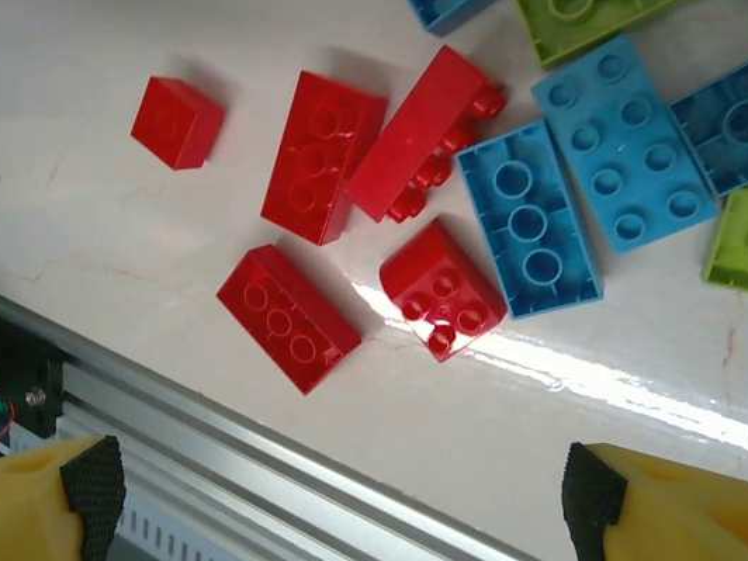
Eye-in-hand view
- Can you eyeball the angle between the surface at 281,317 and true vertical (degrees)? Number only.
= 88
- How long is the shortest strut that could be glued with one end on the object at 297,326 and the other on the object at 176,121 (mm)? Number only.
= 49
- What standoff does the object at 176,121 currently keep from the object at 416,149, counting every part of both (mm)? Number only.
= 81
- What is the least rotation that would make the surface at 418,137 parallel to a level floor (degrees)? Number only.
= 2
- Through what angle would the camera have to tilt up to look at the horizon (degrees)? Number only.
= 62
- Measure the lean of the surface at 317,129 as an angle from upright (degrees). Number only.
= 88
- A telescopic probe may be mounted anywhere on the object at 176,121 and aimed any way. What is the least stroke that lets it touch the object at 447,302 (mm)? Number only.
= 100
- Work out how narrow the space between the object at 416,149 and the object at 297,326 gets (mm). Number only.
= 55
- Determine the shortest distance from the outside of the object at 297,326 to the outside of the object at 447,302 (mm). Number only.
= 29
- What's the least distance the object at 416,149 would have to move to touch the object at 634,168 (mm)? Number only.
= 11
